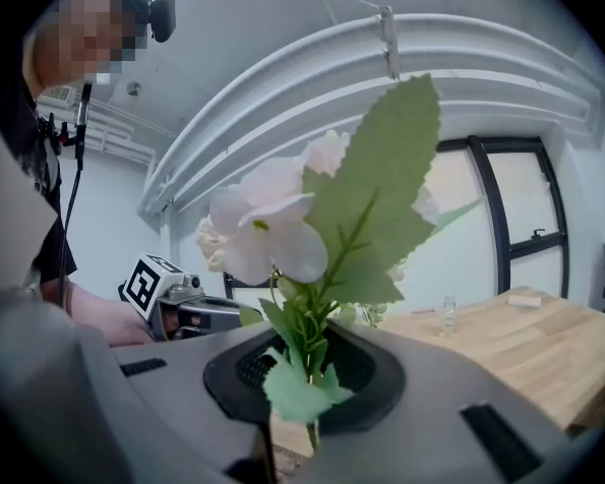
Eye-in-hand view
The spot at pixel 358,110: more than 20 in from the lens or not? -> yep
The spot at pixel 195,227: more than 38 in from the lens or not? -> yep
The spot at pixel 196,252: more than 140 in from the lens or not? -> nope
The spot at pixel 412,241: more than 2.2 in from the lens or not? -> yep
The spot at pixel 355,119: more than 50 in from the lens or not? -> nope
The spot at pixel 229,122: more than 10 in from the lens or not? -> yep
